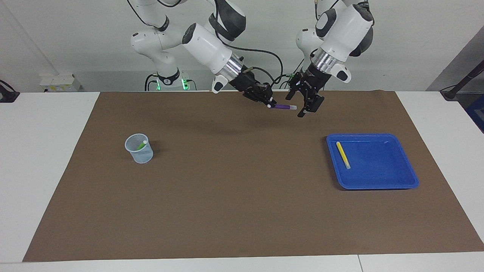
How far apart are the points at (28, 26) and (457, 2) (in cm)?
284.4
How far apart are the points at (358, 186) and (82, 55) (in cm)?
201.6
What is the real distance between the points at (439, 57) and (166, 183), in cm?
230.6
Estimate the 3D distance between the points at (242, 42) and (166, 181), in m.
1.20
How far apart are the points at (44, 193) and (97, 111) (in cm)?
42.5
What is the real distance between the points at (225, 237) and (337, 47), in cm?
70.6
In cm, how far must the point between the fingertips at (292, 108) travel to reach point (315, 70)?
16.3
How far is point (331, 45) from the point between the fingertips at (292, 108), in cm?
24.1
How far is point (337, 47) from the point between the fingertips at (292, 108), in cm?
24.4
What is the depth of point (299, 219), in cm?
86.1
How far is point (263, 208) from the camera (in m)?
0.88
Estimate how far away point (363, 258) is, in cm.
78.5
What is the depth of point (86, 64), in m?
1.80
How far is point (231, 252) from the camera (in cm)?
78.9
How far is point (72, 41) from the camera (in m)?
1.65
